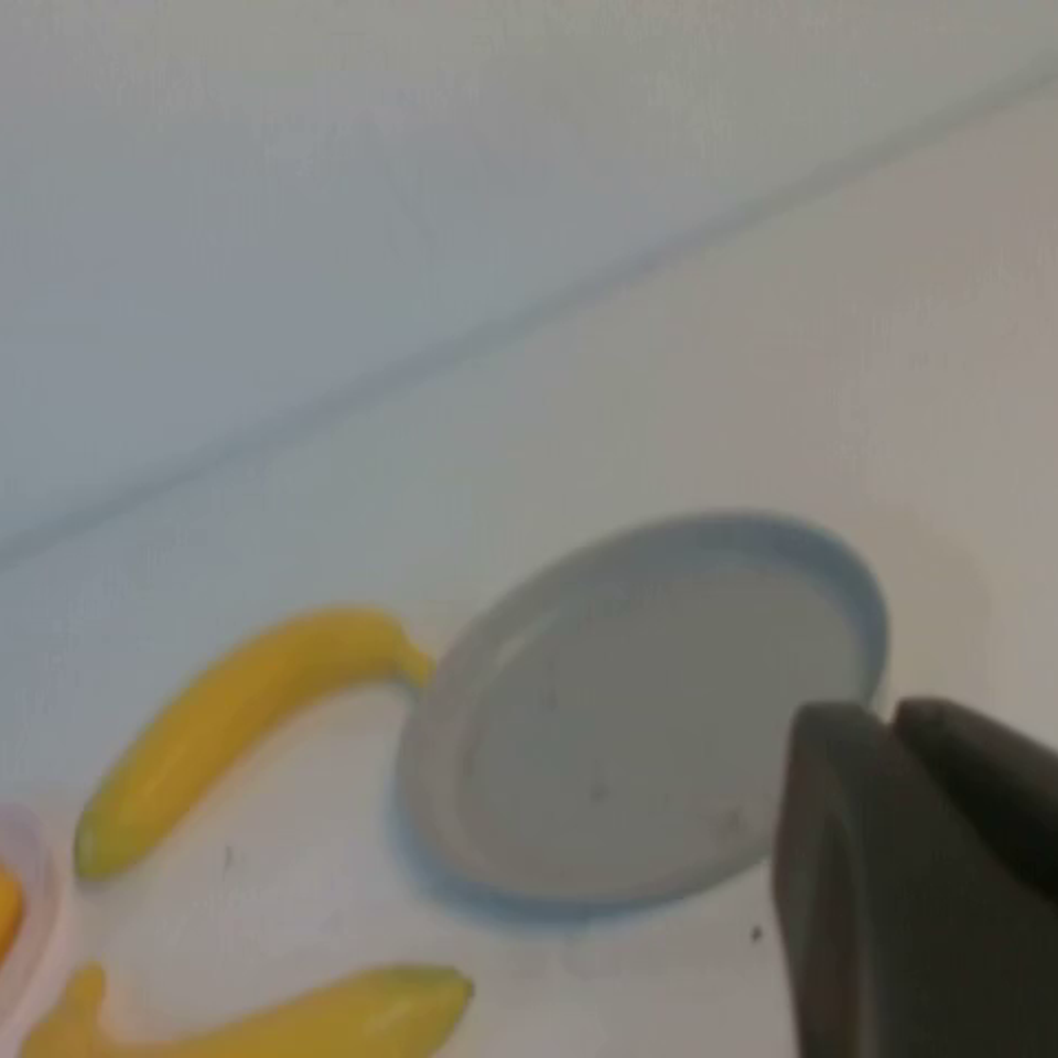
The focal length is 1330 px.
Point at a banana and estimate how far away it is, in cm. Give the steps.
Location: (322, 651)
Edge pixels: (80, 820), (398, 622)
Span in the image = √((398 − 80)² + (820 − 622)²) = 375 px
Physical span ≈ 16.5 cm
Depth = focal length × physical span ÷ span in the image = 1330 × 16.5 ÷ 375 = 58.5 cm
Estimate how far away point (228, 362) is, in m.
0.85
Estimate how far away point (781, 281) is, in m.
0.71
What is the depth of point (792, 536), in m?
0.52
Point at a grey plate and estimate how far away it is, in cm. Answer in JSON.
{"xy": [591, 759], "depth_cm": 50.2}
